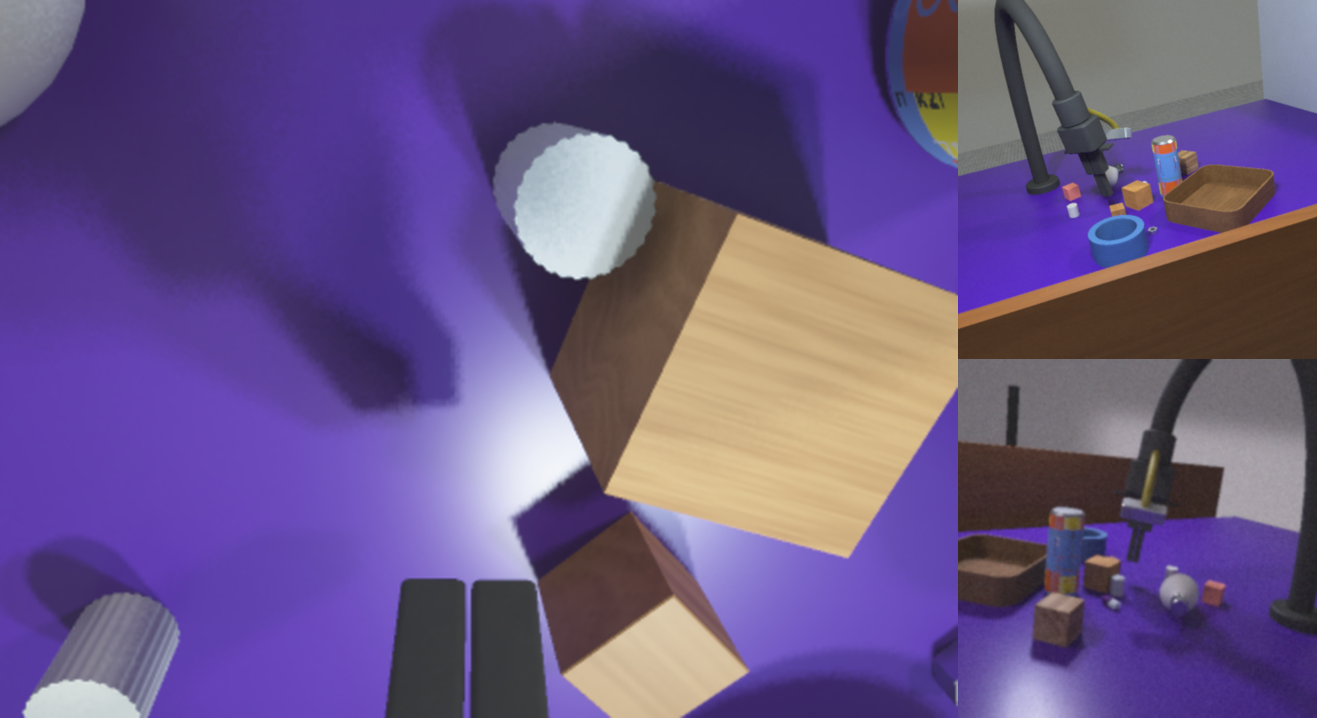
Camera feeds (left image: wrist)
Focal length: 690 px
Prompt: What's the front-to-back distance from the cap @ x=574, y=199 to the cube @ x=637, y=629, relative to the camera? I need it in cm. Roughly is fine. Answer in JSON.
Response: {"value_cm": 3}

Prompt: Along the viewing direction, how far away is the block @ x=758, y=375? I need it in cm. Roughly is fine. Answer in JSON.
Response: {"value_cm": 10}

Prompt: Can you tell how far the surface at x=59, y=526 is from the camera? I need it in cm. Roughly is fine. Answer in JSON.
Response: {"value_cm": 15}

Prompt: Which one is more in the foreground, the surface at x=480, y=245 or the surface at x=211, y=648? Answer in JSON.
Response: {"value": "surface at x=480, y=245"}

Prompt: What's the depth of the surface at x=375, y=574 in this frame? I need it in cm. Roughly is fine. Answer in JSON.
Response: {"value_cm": 16}

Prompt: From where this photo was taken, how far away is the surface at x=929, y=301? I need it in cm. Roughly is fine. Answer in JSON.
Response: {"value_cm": 10}

